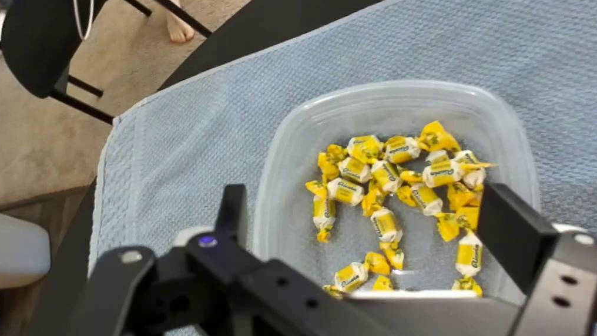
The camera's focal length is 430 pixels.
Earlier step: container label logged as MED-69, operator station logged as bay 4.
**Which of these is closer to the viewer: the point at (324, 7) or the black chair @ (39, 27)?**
point at (324, 7)

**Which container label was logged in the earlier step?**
The container label was logged as MED-69.

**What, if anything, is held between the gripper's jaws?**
Nothing visible

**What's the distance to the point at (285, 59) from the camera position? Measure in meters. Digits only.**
0.41

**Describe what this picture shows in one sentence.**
A dark gripper is positioned over a clear plastic container of yellow-and-white wrapped candies, which sits on a light blue cloth on a dark table.

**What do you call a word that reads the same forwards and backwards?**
A palindrome

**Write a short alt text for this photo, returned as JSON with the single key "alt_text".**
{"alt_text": "Gripper above a clear plastic container of yellow-wrapped candies on a blue cloth"}

